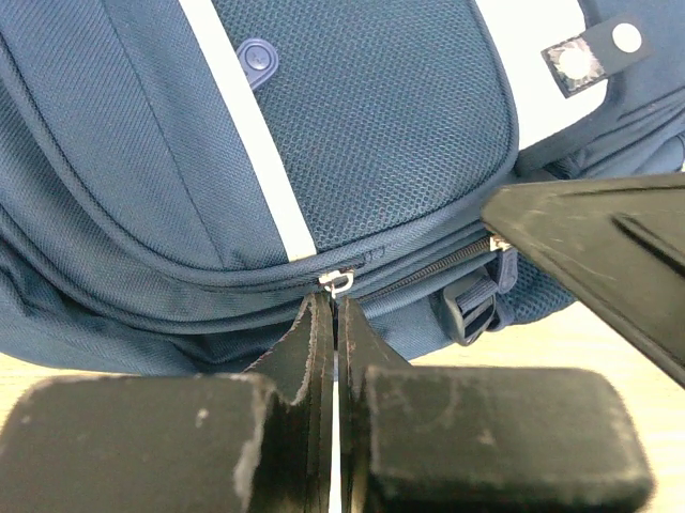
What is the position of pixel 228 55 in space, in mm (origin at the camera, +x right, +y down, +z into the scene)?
(-37, -65, 133)

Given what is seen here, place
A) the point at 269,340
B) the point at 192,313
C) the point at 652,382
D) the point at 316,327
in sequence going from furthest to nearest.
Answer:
the point at 652,382, the point at 269,340, the point at 192,313, the point at 316,327

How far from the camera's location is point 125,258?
0.425 ft

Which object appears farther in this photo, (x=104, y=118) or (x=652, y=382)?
(x=652, y=382)

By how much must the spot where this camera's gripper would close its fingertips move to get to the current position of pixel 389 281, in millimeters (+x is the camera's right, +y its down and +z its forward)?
(21, -9, 17)

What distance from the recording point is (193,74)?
0.128 m

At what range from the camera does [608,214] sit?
0.114 meters

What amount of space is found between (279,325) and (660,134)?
23.5cm

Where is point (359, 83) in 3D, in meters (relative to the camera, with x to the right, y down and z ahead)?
(0.006, -0.063, 0.150)

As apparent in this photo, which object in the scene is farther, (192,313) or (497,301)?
(497,301)

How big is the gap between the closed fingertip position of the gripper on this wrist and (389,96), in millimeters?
80

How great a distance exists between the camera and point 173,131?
0.417 feet

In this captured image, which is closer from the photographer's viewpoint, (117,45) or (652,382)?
(117,45)

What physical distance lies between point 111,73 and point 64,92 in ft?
0.046

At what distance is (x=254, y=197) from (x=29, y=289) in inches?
2.90

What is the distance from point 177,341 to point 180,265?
3.1 centimetres

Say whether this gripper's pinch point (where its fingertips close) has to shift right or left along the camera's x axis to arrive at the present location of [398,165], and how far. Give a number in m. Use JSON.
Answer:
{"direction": "right", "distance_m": 0.023}

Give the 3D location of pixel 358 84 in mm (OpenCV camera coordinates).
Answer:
(5, -62, 150)

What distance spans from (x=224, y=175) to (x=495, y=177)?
10.4cm

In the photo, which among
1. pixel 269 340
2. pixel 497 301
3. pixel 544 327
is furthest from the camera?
pixel 544 327

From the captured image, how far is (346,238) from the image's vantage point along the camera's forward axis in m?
0.142

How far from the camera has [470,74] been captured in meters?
0.164

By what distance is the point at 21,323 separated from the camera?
12.5 cm

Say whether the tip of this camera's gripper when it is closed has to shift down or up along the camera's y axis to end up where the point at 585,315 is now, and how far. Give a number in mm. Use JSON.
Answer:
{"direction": "down", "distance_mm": 33}

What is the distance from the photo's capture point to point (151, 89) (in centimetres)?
12.6

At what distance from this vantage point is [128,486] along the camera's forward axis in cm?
2.9

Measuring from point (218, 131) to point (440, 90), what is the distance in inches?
3.35
